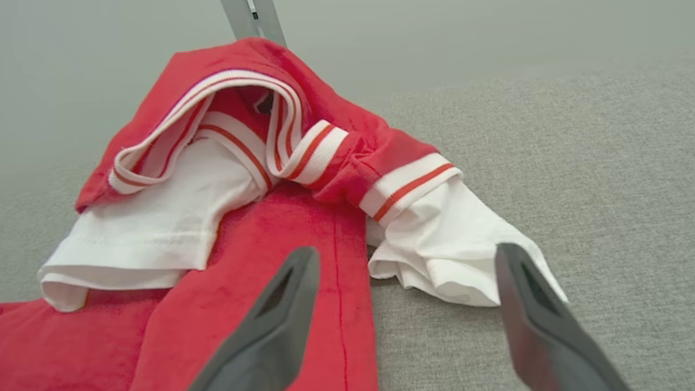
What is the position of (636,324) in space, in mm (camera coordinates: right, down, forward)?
(119, 53, 168)

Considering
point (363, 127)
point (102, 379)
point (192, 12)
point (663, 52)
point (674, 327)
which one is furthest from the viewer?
point (192, 12)

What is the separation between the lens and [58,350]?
203 mm

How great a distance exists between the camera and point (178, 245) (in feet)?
0.69

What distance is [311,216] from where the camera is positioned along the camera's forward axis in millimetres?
221

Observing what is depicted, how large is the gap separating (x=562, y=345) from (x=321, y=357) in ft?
0.37

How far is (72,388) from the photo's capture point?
194 millimetres

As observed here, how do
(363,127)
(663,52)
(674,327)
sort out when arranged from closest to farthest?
(674,327), (363,127), (663,52)

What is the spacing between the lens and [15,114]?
2.822 feet

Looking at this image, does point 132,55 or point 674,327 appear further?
point 132,55

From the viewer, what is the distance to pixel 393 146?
0.20 m

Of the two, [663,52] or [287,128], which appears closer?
[287,128]

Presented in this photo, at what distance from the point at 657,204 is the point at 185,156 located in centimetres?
24.1

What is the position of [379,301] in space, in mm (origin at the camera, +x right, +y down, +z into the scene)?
(15, 51, 209)

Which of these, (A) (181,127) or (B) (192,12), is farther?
(B) (192,12)

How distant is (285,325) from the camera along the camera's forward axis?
8.3 centimetres

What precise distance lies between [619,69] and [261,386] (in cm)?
41.3

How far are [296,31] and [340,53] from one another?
78mm

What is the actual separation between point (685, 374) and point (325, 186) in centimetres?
16.7

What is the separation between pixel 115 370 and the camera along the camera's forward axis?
7.75 inches

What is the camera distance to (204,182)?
21.7cm

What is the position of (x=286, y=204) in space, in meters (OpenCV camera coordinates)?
(-0.031, 0.005, 0.229)
